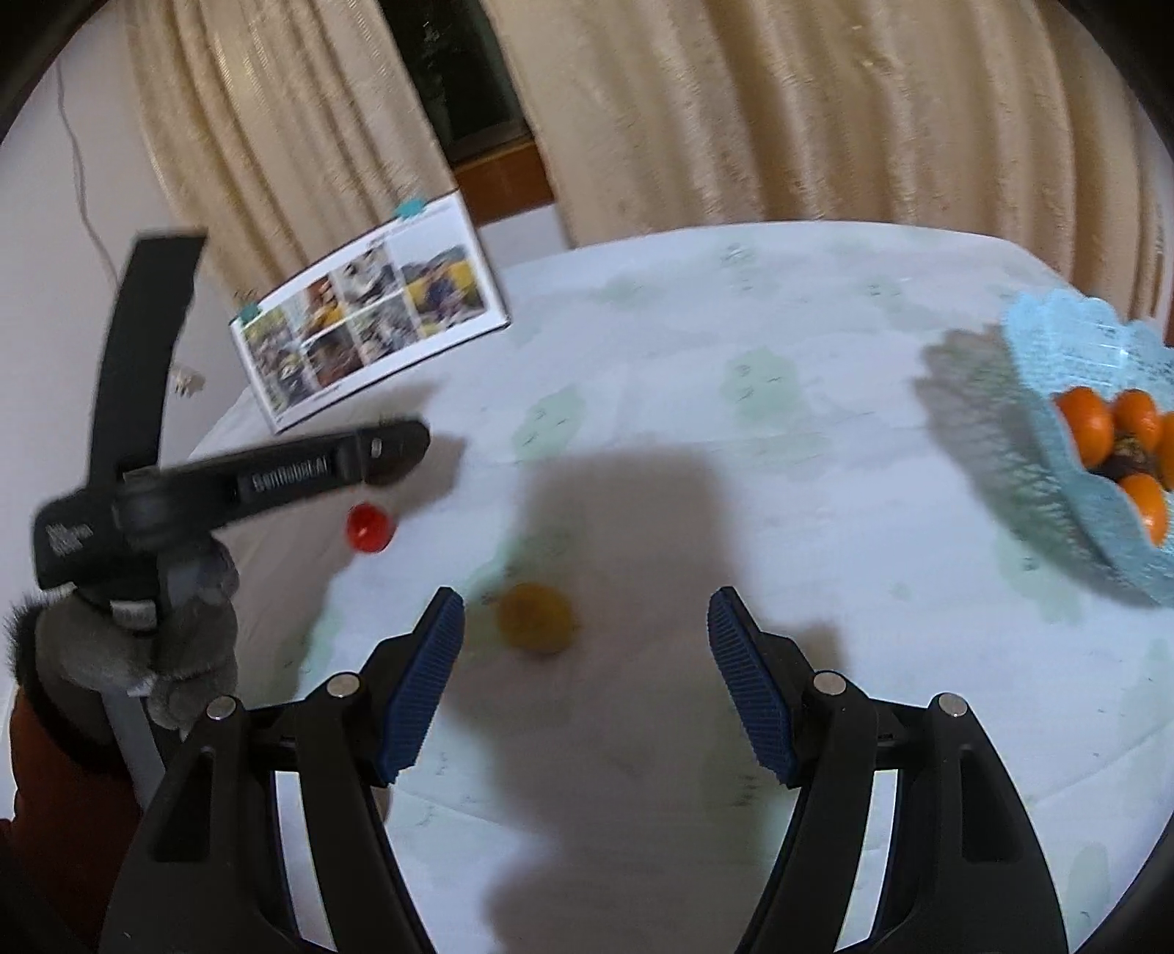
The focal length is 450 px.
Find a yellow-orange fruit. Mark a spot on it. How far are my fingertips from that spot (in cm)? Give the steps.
Where the fingertips would meet: pixel (585, 606), depth ≈ 12.9 cm
Yellow-orange fruit: pixel (536, 618), depth ≈ 14.8 cm
Forward = object depth − fingertip depth = 14.8 − 12.9 = 1.9 cm
Right of the fingertips ≈ -1.6 cm
Down from the fingertips ≈ 1.0 cm
Straight-line distance = √(forward² + right² + down²) = √(1.9² + (-1.6)² + 1.0²) = 2.7 cm
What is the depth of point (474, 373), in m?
0.345
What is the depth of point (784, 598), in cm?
14.3
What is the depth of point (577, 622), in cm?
16.4
